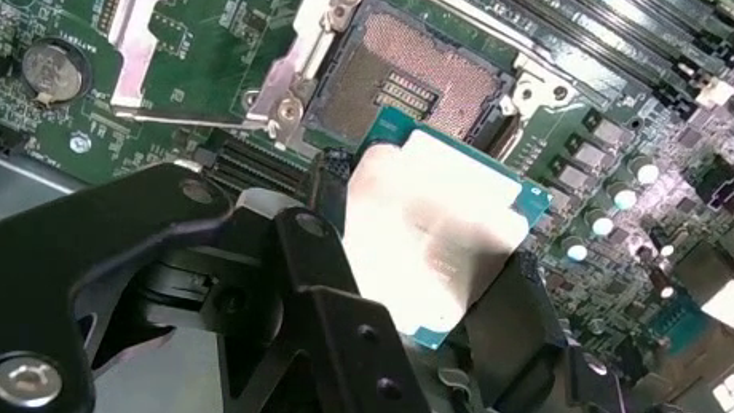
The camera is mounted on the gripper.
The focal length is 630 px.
### What depth does the camera see the cpu cover at? Roughly is fine. Don't use digits.
two hundred eleven millimetres

### Determine whether the coin battery is wider than 50 millimetres. True or false?
false

### Work out how far the coin battery is from the camera's viewpoint. Roughly is fine. Don't use digits.
two hundred seventeen millimetres

